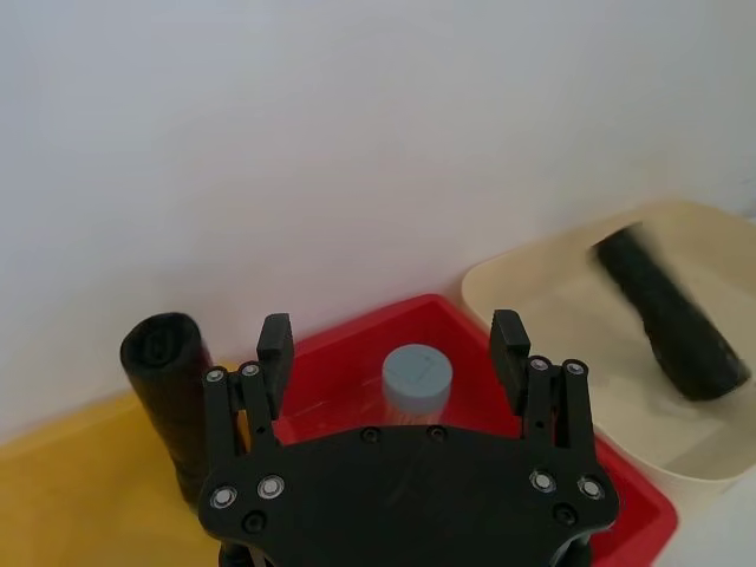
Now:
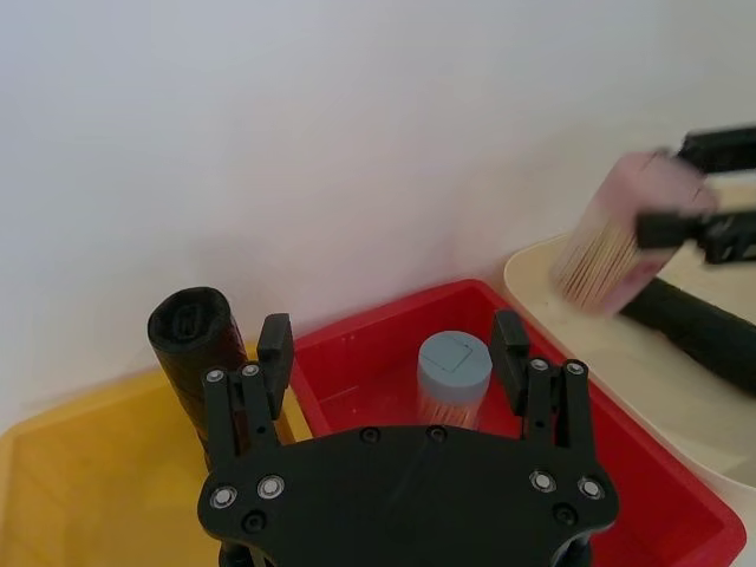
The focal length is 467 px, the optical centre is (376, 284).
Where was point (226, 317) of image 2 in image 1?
[196, 340]
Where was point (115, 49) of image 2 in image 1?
[85, 90]
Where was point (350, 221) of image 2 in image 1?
[313, 244]
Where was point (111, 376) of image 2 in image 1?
[80, 402]
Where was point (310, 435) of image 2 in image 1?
hidden
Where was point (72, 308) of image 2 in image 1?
[40, 337]
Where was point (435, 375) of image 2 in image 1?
[399, 387]
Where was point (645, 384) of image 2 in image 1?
[594, 387]
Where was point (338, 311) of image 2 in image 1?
[304, 329]
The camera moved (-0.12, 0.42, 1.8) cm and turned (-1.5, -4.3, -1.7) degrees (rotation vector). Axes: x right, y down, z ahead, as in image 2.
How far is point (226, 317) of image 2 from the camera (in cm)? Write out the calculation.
Same point in image 1: (196, 340)
Lens distortion: small
Corrected for the turn = (196, 340) rotated by (1.5, 4.3, 1.7) degrees = (234, 322)
Disparity in x = 234 - 226 = 8 px, too small to triangulate
Depth: about 23.7 cm
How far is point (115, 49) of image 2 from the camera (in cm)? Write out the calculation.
Same point in image 1: (85, 90)
Lens distortion: small
Corrected for the turn = (85, 90) rotated by (1.5, 4.3, 1.7) degrees = (134, 76)
Disparity in y = 76 - 49 = 27 px
Pixels from centre = 76 - 284 = -208 px
Depth = (focal length * move down - pixels from centre * move ahead) / disparity = (467 * 0.42 - (-208) * 1.8) / 27 = (196.14 - (-374.4)) / 27 = 570.54 / 27 = 21.1 cm
